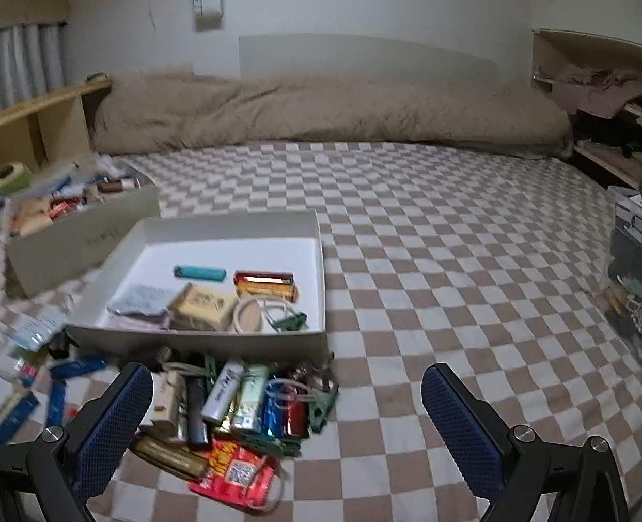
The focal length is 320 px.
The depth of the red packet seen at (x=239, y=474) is 8 inches.
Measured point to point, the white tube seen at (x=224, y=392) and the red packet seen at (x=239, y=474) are 3 inches apart.
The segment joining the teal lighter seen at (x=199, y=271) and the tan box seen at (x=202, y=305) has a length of 4 inches.
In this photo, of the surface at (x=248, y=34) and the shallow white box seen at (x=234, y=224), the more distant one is the surface at (x=248, y=34).
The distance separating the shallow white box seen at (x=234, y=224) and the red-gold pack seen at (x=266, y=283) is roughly 6 inches.
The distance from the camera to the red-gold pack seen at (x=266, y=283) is 16 inches.
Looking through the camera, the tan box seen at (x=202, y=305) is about 14 inches away.
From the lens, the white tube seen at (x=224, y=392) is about 11 inches away.
